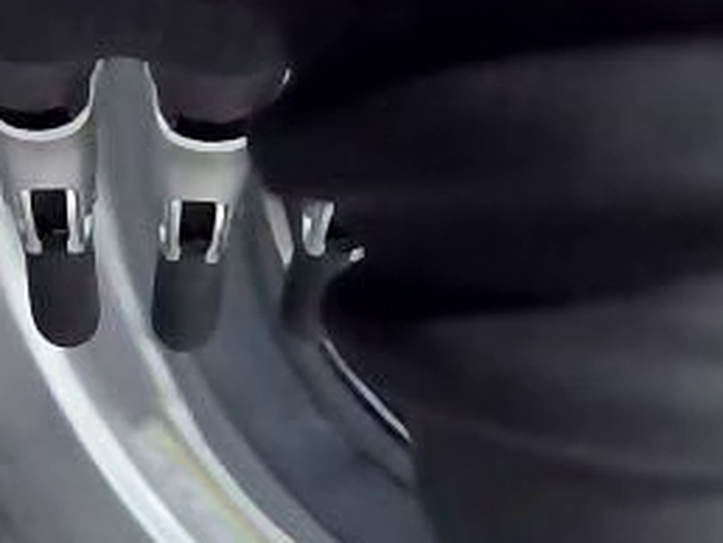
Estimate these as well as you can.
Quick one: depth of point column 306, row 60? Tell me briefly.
The z-distance from the camera to point column 306, row 60 is 6.3cm.

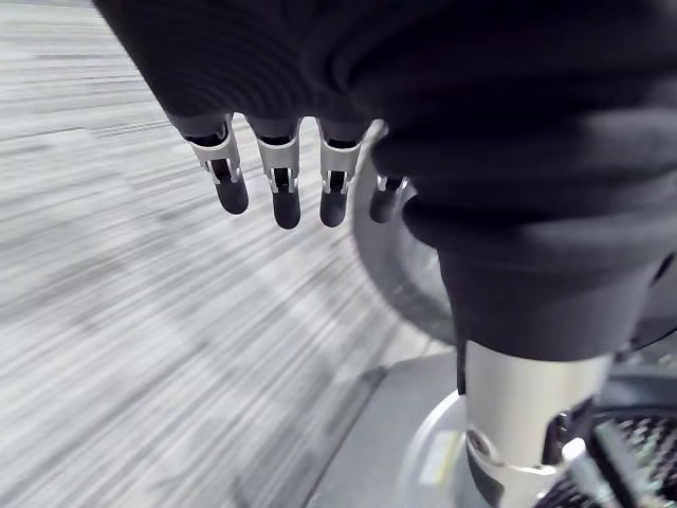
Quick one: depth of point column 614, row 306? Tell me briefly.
The z-distance from the camera to point column 614, row 306 is 6.5cm.

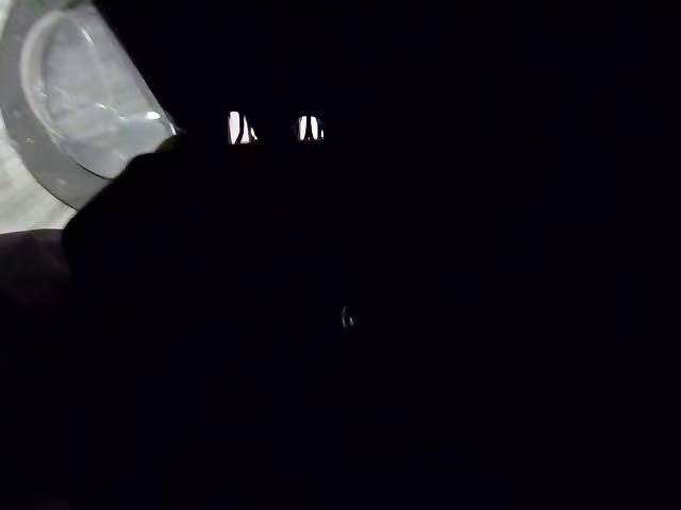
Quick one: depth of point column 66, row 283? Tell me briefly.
The z-distance from the camera to point column 66, row 283 is 11.0cm.

